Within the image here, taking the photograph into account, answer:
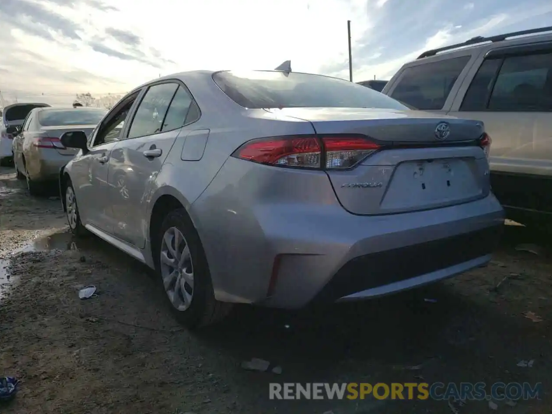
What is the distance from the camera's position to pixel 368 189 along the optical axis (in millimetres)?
2194

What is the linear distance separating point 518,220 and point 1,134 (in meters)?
14.1

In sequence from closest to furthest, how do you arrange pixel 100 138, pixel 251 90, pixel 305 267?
pixel 305 267 → pixel 251 90 → pixel 100 138

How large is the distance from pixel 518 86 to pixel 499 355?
244 cm

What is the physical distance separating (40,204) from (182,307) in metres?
5.53

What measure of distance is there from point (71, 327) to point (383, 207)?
2094 millimetres

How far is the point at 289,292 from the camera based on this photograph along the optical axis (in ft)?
7.23

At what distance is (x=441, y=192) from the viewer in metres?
2.45

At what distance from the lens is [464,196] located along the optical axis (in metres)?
2.57

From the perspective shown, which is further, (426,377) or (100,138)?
(100,138)

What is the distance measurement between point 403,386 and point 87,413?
4.78 feet

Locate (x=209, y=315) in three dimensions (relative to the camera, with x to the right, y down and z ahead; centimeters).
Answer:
(-37, 60, 266)

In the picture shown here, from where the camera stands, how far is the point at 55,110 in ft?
26.9

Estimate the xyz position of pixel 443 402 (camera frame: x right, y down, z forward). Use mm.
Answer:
(759, 886, 2157)

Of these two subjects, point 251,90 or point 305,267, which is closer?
point 305,267

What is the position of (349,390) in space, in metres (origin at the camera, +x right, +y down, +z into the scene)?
(0.35, 0.87, 2.26)

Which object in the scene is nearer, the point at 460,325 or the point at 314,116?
the point at 314,116

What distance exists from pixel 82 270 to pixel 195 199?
2.12 meters

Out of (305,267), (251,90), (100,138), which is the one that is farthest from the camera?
(100,138)

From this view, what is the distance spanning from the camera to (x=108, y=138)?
165 inches

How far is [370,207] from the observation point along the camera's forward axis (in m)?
2.20

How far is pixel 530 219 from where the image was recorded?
3.75 metres

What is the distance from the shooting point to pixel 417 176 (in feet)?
7.70
